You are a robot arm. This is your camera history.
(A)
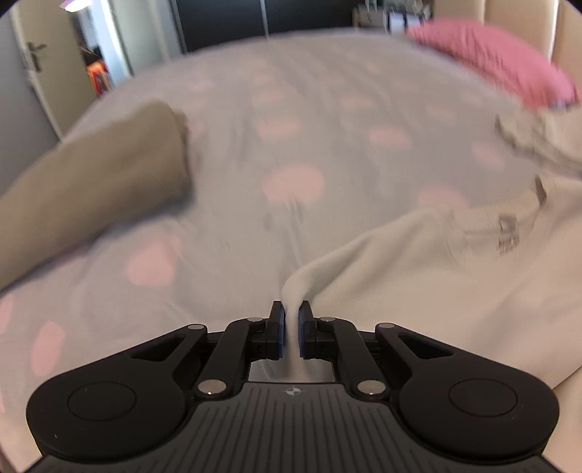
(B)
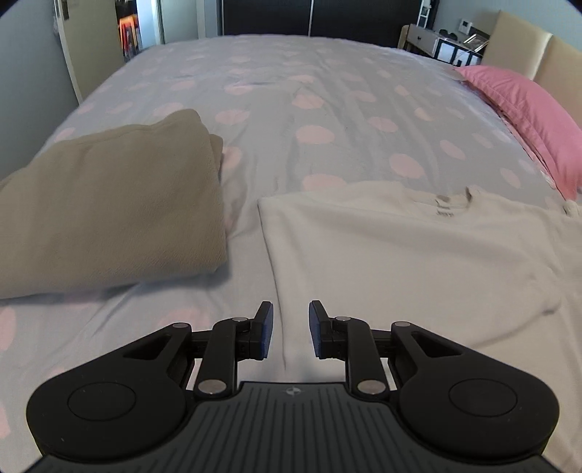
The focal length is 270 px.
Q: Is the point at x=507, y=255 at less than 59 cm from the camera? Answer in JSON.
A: {"estimate": true}
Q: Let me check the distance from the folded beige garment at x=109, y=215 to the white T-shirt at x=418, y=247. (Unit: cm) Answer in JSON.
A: {"estimate_cm": 40.0}
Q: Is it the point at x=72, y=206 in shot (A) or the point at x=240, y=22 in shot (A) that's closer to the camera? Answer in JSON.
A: {"estimate": "point at x=72, y=206 in shot (A)"}
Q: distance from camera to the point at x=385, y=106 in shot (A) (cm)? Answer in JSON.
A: {"estimate_cm": 47.7}
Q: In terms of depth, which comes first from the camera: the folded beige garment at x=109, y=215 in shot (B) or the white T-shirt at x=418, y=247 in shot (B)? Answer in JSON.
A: {"estimate": "folded beige garment"}
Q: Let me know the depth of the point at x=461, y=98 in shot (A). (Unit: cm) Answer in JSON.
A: {"estimate_cm": 52.5}
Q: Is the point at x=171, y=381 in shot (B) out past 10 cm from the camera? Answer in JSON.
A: {"estimate": false}
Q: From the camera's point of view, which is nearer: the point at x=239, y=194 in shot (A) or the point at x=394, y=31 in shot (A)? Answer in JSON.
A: {"estimate": "point at x=239, y=194 in shot (A)"}
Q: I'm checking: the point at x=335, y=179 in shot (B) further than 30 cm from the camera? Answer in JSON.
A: {"estimate": true}
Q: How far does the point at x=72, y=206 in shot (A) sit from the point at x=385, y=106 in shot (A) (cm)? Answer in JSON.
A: {"estimate_cm": 56.6}
